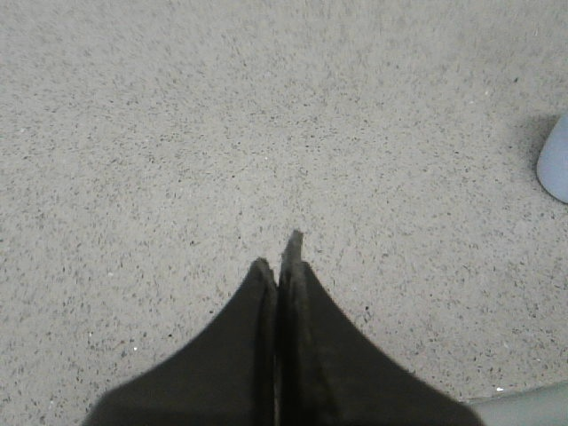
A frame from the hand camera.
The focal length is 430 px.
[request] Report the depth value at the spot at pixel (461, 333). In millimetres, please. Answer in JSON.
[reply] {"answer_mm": 284}
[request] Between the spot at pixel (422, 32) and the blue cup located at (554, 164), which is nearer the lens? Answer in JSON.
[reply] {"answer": "blue cup located at (554, 164)"}
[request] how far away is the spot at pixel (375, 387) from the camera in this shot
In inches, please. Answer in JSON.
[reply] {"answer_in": 2.4}
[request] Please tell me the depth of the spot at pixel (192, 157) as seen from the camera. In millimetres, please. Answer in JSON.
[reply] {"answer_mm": 348}
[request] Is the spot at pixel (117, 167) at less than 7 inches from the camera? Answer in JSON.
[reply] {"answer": false}
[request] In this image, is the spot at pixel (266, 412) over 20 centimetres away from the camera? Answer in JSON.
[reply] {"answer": false}
